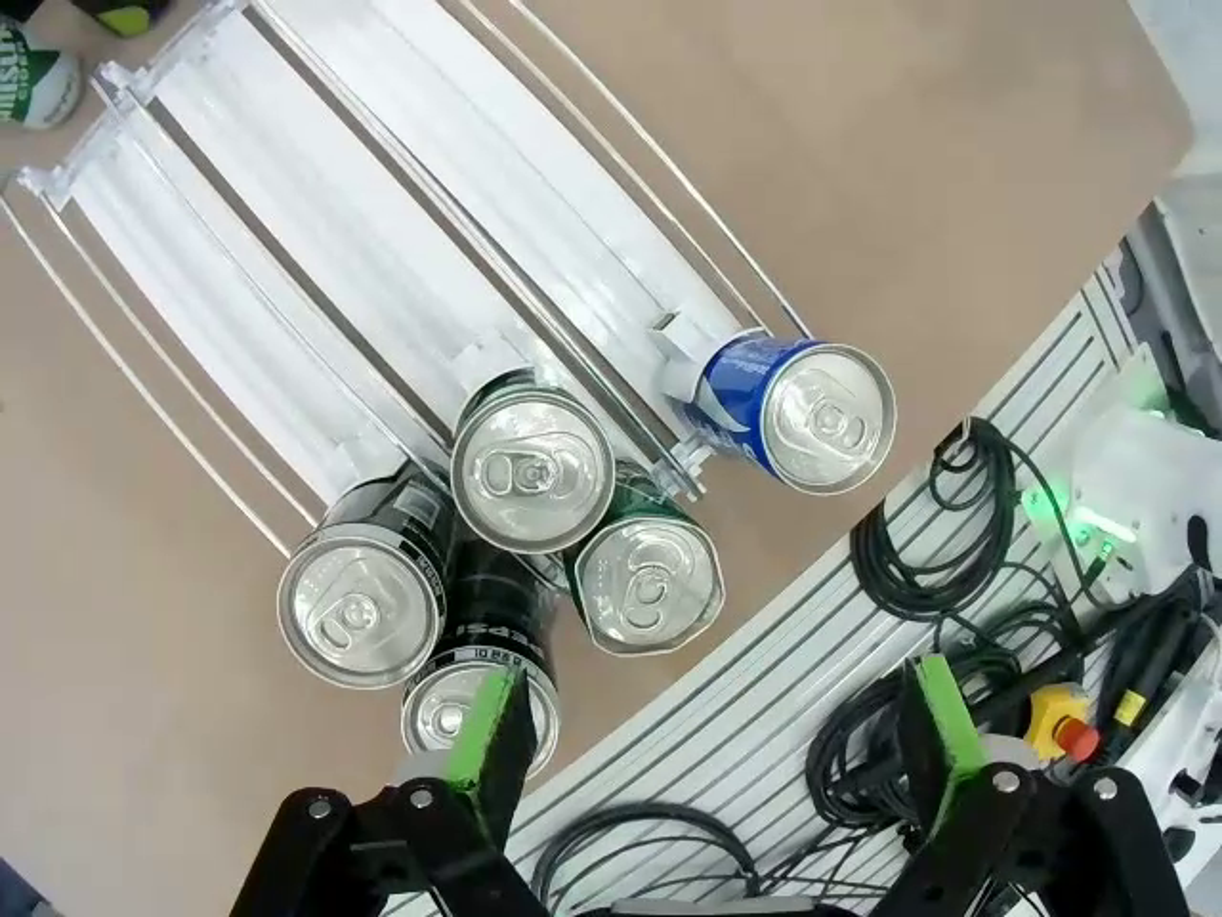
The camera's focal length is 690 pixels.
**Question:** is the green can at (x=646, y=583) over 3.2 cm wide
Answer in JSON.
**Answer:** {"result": true}

